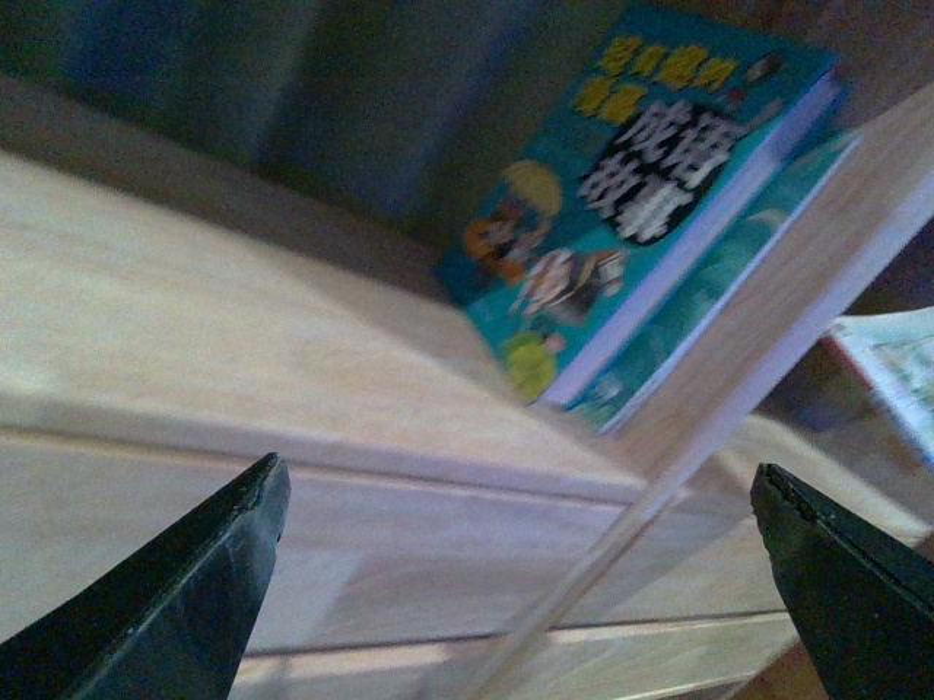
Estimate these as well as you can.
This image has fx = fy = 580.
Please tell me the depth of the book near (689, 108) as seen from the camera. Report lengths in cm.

30.7

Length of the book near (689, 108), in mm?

217

